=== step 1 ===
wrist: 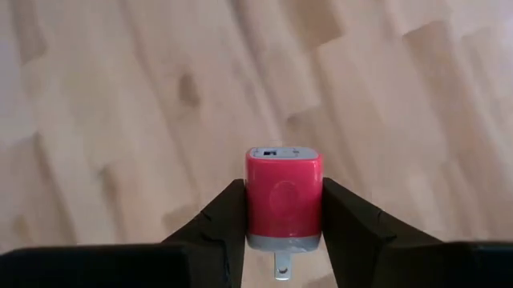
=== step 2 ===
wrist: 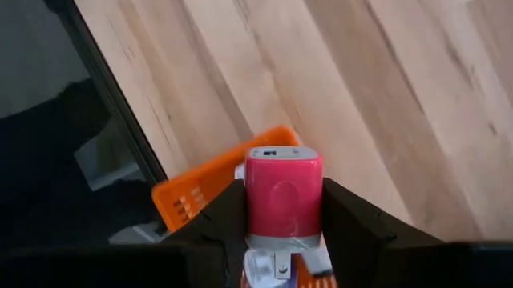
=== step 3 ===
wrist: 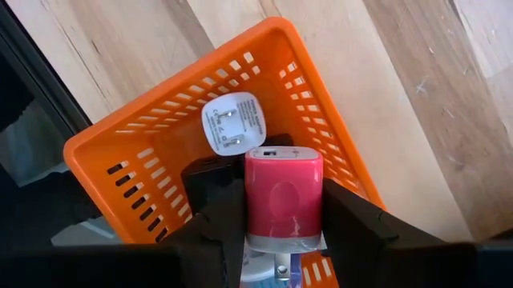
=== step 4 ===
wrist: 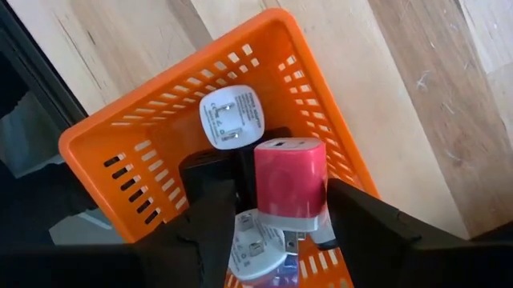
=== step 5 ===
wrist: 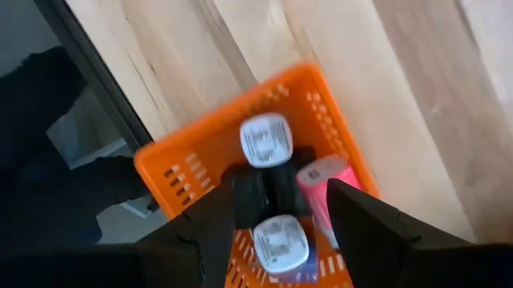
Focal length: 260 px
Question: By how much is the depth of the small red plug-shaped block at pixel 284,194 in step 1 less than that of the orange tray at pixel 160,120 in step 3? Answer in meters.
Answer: 0.050

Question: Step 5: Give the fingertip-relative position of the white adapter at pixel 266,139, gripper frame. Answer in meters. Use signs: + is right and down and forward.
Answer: (-0.009, -0.004, +0.051)

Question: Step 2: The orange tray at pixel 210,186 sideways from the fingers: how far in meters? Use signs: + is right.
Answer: -0.060

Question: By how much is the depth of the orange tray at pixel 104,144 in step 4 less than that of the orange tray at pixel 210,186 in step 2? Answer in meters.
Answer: 0.114

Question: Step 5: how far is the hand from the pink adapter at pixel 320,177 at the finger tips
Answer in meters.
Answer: 0.042

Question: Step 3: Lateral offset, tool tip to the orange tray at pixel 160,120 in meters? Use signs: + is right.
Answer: -0.066

